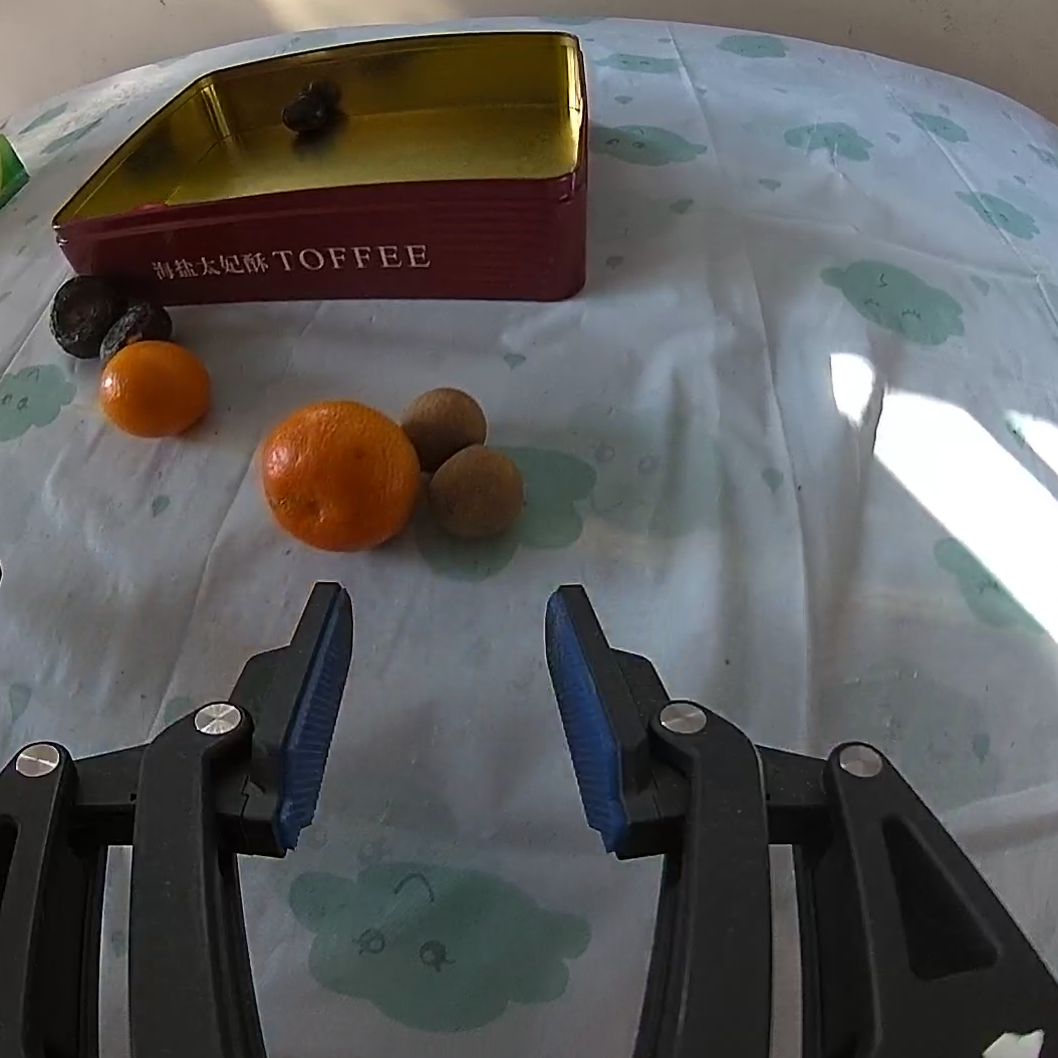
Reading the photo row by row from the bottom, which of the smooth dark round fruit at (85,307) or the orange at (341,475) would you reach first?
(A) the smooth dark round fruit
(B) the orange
B
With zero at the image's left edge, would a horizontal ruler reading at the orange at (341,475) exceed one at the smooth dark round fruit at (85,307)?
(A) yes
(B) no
A
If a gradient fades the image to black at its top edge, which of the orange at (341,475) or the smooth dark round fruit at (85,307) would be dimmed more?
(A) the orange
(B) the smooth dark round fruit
B
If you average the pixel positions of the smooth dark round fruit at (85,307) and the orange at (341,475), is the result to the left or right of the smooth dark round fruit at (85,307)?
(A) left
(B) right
B
